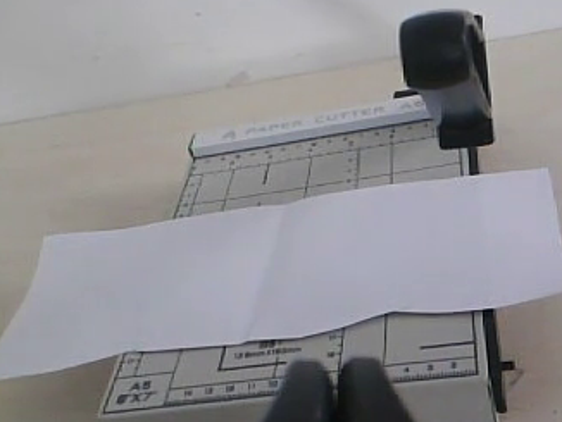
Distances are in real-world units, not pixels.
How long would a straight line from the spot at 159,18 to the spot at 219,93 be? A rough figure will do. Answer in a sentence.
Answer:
Going straight from the spot at 159,18 to the spot at 219,93 covers 8 centimeters.
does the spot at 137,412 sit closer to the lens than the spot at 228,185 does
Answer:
yes
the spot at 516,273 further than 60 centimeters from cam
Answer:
no
